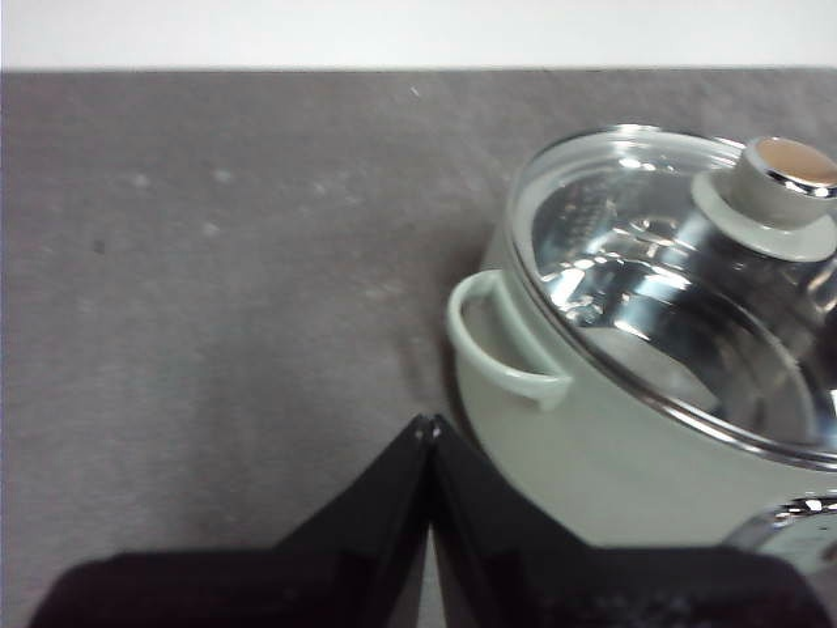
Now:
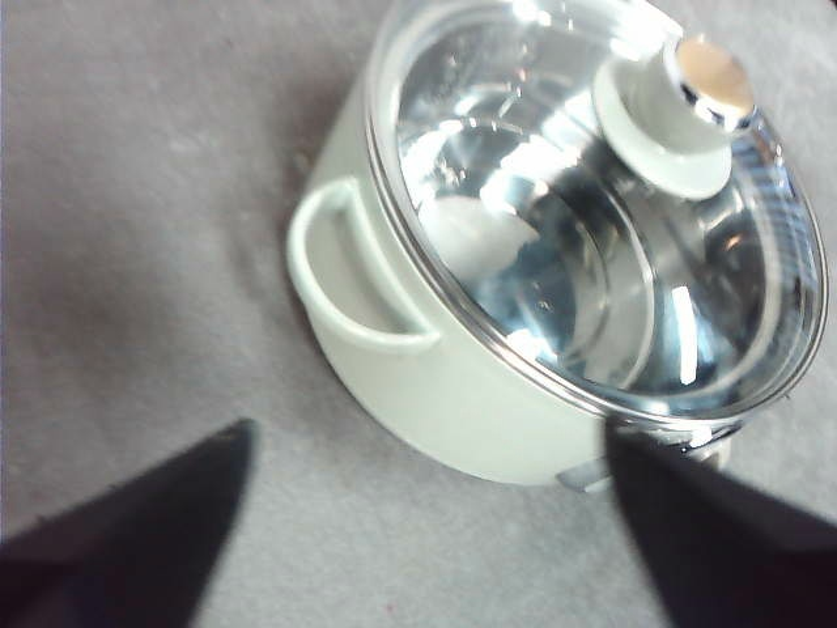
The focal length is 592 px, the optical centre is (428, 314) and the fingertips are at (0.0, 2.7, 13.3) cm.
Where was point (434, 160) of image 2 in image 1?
[573, 292]
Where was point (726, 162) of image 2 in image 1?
[830, 227]
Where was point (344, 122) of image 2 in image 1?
[490, 249]
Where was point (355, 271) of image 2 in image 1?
[499, 338]
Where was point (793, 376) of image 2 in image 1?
out of view
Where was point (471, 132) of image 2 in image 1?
[601, 268]
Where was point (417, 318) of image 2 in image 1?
[551, 366]
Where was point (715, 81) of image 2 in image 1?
[796, 165]
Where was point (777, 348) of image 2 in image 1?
out of view
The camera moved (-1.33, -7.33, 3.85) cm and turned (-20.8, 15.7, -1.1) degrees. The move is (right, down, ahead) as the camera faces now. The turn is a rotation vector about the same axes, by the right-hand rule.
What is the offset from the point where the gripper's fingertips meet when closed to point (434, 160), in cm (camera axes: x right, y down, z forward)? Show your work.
In image 1: (573, 292)
Lens distortion: small
With the camera's turn undone = (573, 292) rotated by (20.8, -15.7, 1.1) degrees = (414, 68)
Disparity in y = 68 - 160 = -92 px
Pixels from centre = 68 - 314 = -246 px
Depth = (focal length * move down - pixels from centre * move ahead) / disparity = (592 * (-7.33) - (-246) * 3.85) / (-92) = (-4339.36 - (-947.1)) / (-92) = -3392.26 / (-92) = 36.9 cm
Right of the camera = (x - centre x) * depth / focal length = (434 - 428) * 36.9 / 592 = 0.4 cm
Down from the camera = (y - centre y) * depth / focal length = (160 - 314) * 36.9 / 592 = -9.6 cm
From the fingertips = (right, down, depth) - fingertips = (0.4, -9.6, 36.9) - (0.0, 2.7, 13.3) = (0.4, -12.3, 23.6) cm
Between the fingers? no
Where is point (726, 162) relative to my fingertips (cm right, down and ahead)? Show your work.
In image 1: (830, 227)
Lens distortion: small
With the camera's turn undone = (830, 227) rotated by (20.8, -15.7, 1.1) degrees = (660, 20)
Disparity in y = 20 - 162 = -142 px
Pixels from centre = 20 - 314 = -294 px
Depth = (focal length * move down - pixels from centre * move ahead) / disparity = (592 * (-7.33) - (-294) * 3.85) / (-142) = (-4339.36 - (-1131.9)) / (-142) = -3207.46 / (-142) = 22.6 cm
Right of the camera = (x - centre x) * depth / focal length = (726 - 428) * 22.6 / 592 = 11.4 cm
Down from the camera = (y - centre y) * depth / focal length = (162 - 314) * 22.6 / 592 = -5.8 cm
From the fingertips = (right, down, depth) - fingertips = (11.4, -5.8, 22.6) - (0.0, 2.7, 13.3) = (11.4, -8.5, 9.3) cm
Between the fingers? no
